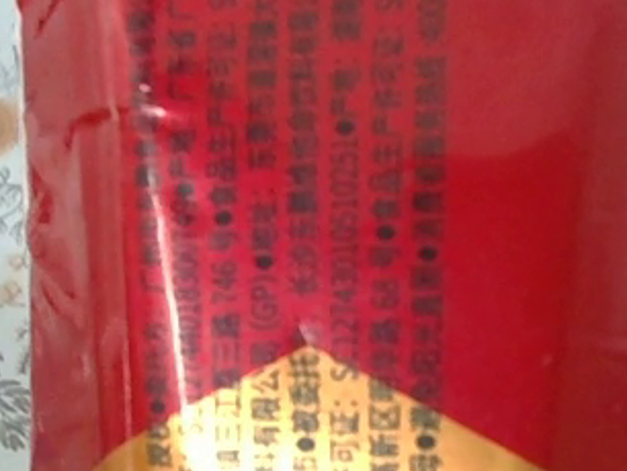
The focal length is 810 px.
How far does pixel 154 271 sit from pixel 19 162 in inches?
17.41

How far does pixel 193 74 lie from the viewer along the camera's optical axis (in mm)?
57

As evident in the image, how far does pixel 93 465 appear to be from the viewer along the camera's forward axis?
5.8cm

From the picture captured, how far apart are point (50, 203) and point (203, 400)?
19mm

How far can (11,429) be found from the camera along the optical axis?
39.3cm

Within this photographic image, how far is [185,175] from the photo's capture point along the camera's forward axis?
0.057 metres

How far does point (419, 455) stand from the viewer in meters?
0.054

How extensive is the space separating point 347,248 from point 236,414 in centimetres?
1.4

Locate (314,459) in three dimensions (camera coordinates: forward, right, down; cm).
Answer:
(5.5, 0.0, 1.5)

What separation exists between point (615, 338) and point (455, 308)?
0.011 m

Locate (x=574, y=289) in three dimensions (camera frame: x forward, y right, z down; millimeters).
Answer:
(54, 18, 4)

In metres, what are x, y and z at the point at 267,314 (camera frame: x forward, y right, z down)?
(0.056, -0.003, 0.005)

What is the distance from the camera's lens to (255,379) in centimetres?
5.5

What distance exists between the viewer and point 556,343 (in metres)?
0.054

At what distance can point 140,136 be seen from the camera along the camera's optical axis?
0.189 feet

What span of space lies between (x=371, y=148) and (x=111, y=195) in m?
0.018

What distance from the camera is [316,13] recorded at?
57 millimetres
